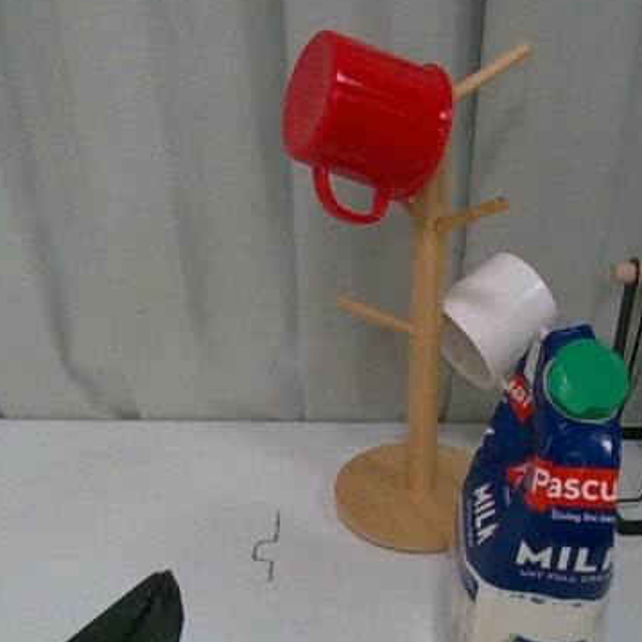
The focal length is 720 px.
In this picture, the green cap at pixel x=587, y=382 is positioned, with respect to the wooden mug tree at pixel x=397, y=494, to the right.
Best lateral move for the gripper to line up with the small white mug at pixel x=499, y=305: right.
The small white mug at pixel x=499, y=305, as compared with the cup at pixel x=368, y=113, is found further to the right in the image.
Judged by distance to the camera, the green cap at pixel x=587, y=382 versus the small white mug at pixel x=499, y=305 is closer.
The way the cup at pixel x=368, y=113 must go, vertically in the frame, to land at the wooden mug tree at pixel x=397, y=494 is down.
the wooden mug tree at pixel x=397, y=494 is the destination; in depth from the camera, the cup at pixel x=368, y=113 goes farther
The answer for where the cup at pixel x=368, y=113 is vertically in the image relative to the small white mug at pixel x=499, y=305 is up.
